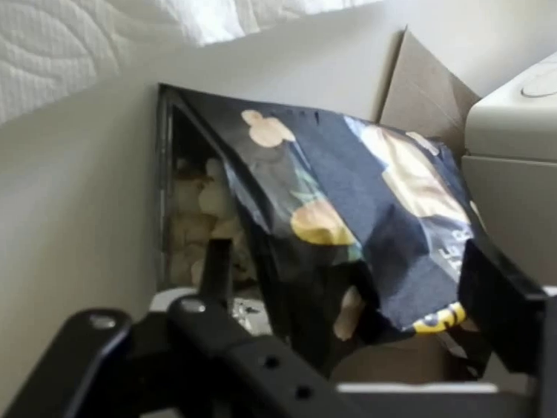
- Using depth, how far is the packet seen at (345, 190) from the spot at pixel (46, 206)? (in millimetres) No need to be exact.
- I'd say 91 millimetres.
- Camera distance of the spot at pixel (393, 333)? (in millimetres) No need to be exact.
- I'd say 163 millimetres.
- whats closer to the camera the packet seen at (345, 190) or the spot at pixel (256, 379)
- The spot at pixel (256, 379) is closer.
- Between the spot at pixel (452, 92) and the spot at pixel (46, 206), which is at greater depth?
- It would be the spot at pixel (452, 92).
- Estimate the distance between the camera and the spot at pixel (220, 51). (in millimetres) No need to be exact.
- It's about 195 millimetres away.
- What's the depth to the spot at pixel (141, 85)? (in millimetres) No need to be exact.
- 173 millimetres or so.
